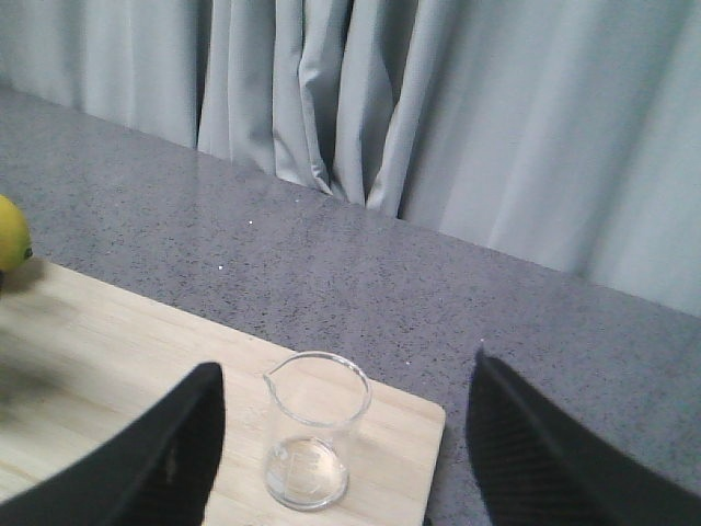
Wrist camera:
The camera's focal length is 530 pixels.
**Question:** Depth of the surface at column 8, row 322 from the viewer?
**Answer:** 333 mm

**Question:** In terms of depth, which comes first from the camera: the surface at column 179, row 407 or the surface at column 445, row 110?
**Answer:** the surface at column 179, row 407

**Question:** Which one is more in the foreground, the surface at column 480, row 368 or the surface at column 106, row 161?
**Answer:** the surface at column 480, row 368

